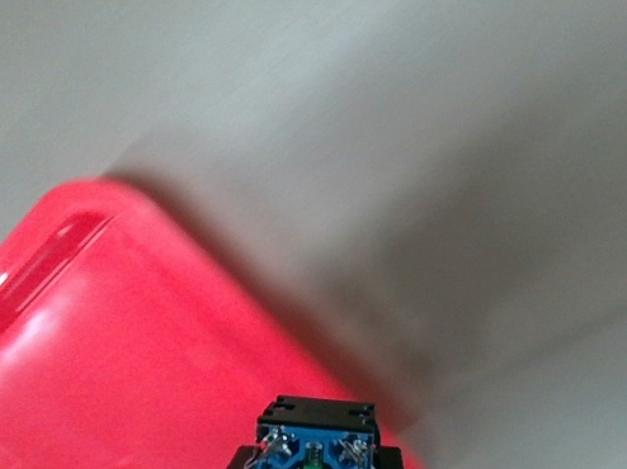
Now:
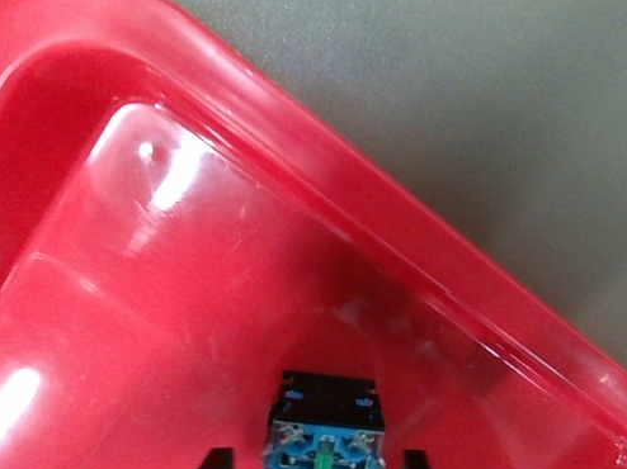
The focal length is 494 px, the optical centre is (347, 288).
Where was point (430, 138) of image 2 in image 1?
[289, 259]
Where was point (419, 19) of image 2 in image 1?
[287, 200]
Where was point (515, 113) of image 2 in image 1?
[337, 255]
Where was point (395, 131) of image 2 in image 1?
[269, 251]
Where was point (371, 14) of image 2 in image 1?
[261, 193]
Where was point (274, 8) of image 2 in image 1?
[211, 181]
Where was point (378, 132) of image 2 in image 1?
[260, 250]
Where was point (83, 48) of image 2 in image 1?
[105, 206]
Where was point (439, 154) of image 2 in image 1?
[293, 267]
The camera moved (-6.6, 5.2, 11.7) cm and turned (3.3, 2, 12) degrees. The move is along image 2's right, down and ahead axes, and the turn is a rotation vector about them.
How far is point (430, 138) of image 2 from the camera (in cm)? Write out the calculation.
Same point in image 1: (289, 259)
Lens distortion: small
Corrected for the turn = (289, 259) rotated by (-3.3, -2, -12) degrees = (270, 302)
Disparity in y = 302 − 138 = 164 px
Pixels from centre = 302 − 288 = 14 px
Depth = (focal length × move down − pixels from centre × move ahead) ÷ disparity = (494 × 5.2 − 14 × 11.7) ÷ 164 = (2568.8 − 163.8) ÷ 164 = 2405 ÷ 164 = 14.7 cm
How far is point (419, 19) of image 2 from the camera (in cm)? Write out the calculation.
Same point in image 1: (287, 200)
Lens distortion: small
Corrected for the turn = (287, 200) rotated by (-3.3, -2, -12) degrees = (256, 245)
Disparity in y = 245 − 19 = 226 px
Pixels from centre = 245 − 288 = -43 px
Depth = (focal length × move down − pixels from centre × move ahead) ÷ disparity = (494 × 5.2 − (-43) × 11.7) ÷ 226 = (2568.8 − (-503.1)) ÷ 226 = 3071.9 ÷ 226 = 13.6 cm
